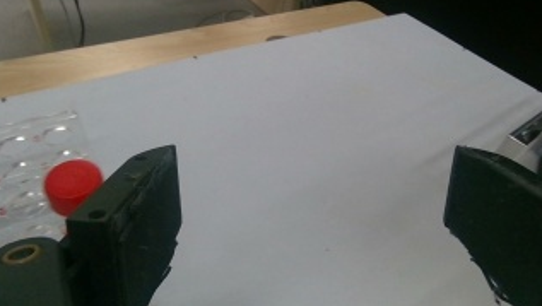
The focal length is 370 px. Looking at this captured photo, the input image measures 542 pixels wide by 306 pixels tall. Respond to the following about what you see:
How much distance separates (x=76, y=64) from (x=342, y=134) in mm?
321

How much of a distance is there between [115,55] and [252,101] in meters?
0.194

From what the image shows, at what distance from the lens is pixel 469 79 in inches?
19.99

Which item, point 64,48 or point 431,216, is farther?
point 64,48

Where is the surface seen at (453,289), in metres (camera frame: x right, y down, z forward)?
(0.137, 0.102, 0.272)

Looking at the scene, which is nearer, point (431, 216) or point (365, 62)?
point (431, 216)

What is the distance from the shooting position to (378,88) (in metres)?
0.459

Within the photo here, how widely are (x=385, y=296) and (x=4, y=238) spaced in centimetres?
23.5

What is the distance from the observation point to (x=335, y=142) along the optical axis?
0.374 m

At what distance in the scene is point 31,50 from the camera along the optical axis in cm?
157.9

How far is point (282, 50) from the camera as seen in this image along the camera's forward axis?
0.491 meters

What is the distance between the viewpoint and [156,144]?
1.105ft

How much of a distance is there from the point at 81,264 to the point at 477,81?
0.556m

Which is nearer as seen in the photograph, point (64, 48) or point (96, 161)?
point (96, 161)

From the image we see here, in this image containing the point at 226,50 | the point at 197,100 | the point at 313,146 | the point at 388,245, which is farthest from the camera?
the point at 226,50

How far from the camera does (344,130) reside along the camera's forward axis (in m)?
0.389

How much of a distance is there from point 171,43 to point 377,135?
297 mm

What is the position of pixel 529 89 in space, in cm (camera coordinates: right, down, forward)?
(35.8, -8.8, 50.9)

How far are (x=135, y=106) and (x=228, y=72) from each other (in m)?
0.117

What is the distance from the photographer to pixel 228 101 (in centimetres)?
39.6

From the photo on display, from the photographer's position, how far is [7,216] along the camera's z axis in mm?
189

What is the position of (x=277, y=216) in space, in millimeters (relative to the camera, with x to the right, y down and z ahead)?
(6, 51, 298)

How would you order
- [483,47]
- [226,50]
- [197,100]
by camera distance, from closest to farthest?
[197,100] < [226,50] < [483,47]
